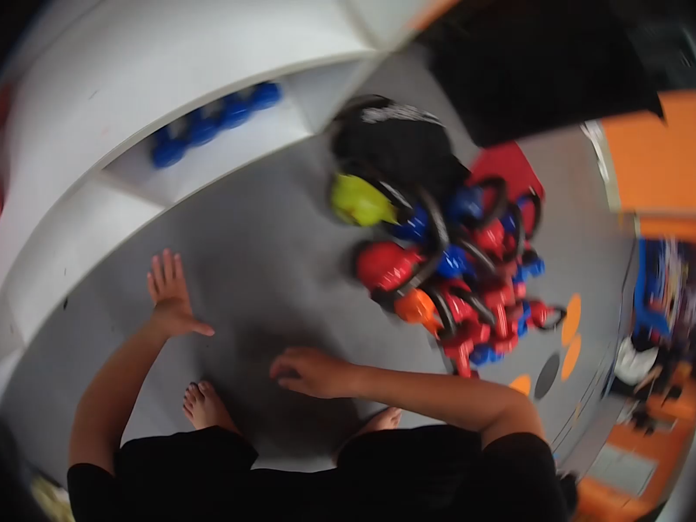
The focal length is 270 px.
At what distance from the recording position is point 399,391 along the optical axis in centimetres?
32.0

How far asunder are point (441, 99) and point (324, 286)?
638 mm

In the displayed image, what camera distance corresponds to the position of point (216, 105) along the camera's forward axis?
1.359 ft

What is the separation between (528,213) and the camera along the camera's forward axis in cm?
66.1

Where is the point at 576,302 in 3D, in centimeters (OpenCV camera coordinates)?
(132.5, 24.2, 112.7)

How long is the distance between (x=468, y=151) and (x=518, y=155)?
0.323 m

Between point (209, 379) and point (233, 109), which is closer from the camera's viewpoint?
point (233, 109)

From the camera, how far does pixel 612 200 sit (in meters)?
1.370

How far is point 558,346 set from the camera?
1.080 m

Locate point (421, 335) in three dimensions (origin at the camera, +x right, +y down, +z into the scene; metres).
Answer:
(0.198, 0.203, 0.684)

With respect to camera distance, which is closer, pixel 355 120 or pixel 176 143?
pixel 176 143

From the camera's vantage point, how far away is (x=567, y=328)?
111.1 centimetres

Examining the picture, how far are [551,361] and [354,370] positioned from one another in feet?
4.472

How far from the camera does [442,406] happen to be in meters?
0.294

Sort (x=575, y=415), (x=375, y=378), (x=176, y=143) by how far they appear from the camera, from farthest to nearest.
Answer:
1. (x=575, y=415)
2. (x=176, y=143)
3. (x=375, y=378)

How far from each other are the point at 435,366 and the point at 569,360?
134.1 centimetres

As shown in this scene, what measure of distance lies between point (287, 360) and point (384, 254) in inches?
11.14

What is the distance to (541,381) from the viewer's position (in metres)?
1.031

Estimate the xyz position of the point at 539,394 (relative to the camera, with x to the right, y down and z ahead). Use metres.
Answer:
(1.051, 0.754, 1.063)

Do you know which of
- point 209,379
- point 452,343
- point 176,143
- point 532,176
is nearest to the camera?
point 176,143

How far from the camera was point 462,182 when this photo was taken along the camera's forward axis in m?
0.660

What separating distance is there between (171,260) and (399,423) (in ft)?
2.362

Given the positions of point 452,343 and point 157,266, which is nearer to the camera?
point 157,266
